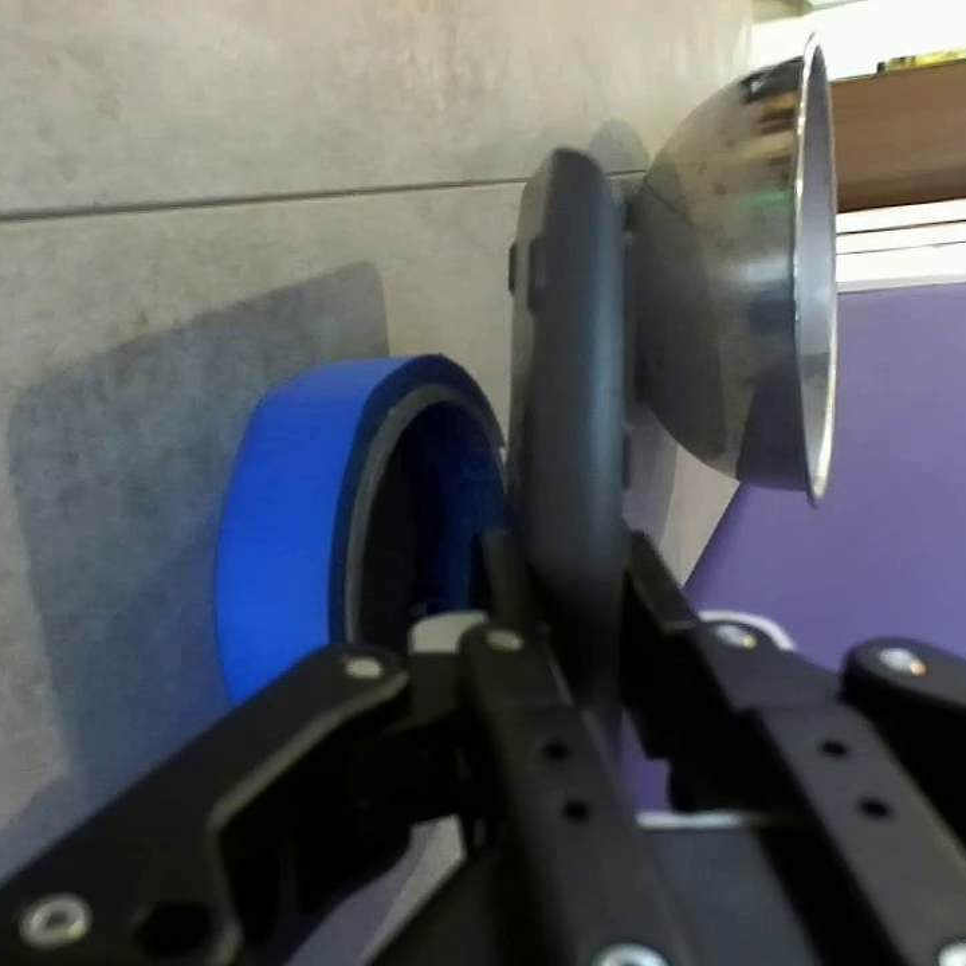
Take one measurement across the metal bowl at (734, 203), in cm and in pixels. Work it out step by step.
True size ≈ 15.8 cm
Edges: (733, 85), (733, 475)
Size in the image = 475 − 85 = 390 px
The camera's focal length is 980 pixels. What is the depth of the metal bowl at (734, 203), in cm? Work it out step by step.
Depth = focal length × true size / size in the image = 980 × 15.8 / 390 = 39.7 cm
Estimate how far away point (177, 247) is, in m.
0.17
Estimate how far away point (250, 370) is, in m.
0.19
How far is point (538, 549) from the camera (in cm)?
15.0
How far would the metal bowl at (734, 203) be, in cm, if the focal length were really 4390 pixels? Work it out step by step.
Depth = focal length × true size / size in the image = 4390 × 15.8 / 390 = 177.9 cm
